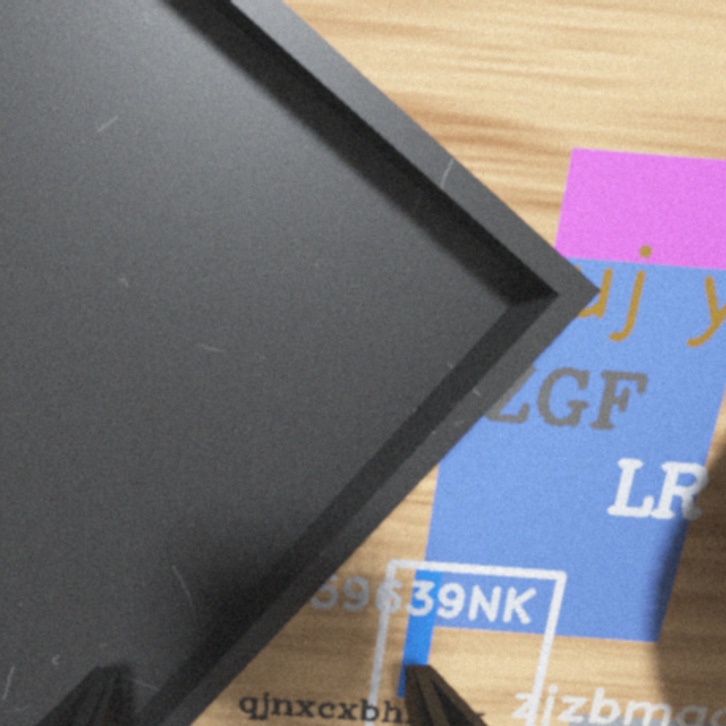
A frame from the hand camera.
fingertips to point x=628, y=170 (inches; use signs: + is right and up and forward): +3, +4, +1
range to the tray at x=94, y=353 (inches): 5
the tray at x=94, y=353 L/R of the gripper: left
